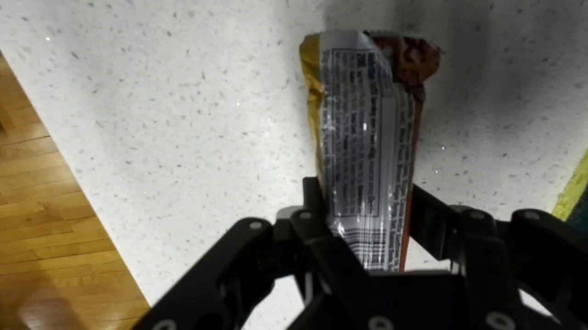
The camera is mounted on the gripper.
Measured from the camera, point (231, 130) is 7.4 in away.
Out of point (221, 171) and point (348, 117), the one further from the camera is point (221, 171).
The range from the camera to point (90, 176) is 8.3 in.
